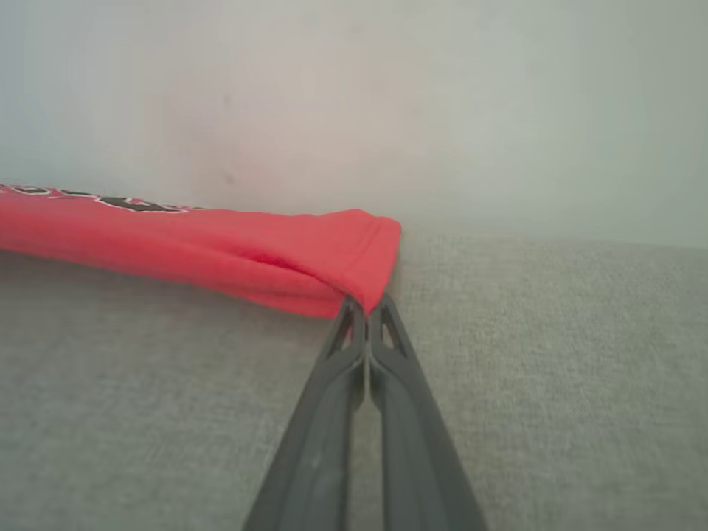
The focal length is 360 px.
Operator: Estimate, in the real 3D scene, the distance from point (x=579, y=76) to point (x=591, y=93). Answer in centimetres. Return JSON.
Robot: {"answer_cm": 1.5}
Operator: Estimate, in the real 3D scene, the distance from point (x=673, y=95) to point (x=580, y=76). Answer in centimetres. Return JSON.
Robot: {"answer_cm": 6.3}
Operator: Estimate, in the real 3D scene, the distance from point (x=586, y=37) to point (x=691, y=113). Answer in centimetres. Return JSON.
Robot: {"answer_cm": 9.2}
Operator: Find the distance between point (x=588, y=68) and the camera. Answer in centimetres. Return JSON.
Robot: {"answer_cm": 23.3}
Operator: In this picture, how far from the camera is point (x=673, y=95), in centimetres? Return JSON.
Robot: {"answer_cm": 22.9}
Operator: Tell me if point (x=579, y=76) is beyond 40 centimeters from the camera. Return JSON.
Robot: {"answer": false}
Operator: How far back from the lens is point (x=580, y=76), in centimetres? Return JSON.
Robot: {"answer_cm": 23.8}
